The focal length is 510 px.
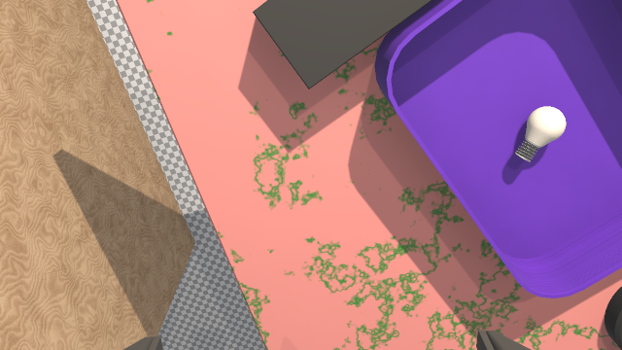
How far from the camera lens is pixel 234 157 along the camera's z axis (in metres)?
0.41

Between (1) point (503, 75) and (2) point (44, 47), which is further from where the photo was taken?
(2) point (44, 47)

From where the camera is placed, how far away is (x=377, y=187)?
0.43 m

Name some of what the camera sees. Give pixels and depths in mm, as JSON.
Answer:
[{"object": "bulb", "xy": [541, 130], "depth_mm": 383}, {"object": "bin", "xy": [488, 110], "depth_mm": 402}]

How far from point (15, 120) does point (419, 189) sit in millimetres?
654

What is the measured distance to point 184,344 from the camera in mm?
1501

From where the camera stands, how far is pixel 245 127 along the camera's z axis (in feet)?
1.33

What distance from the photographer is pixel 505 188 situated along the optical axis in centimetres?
42.5

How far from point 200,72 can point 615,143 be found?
1.098 feet

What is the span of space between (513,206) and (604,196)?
76mm

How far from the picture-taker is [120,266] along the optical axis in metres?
0.96

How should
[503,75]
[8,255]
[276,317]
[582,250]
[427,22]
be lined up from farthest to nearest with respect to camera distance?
[8,255]
[276,317]
[582,250]
[503,75]
[427,22]

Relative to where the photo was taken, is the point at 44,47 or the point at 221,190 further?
the point at 44,47

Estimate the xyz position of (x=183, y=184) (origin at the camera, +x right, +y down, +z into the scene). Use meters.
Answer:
(-0.330, 0.024, 1.323)

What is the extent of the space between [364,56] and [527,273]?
8.78 inches

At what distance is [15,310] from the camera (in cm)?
66.4

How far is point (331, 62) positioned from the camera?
34.4cm

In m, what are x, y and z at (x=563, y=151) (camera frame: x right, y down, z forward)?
(0.204, -0.019, 0.415)
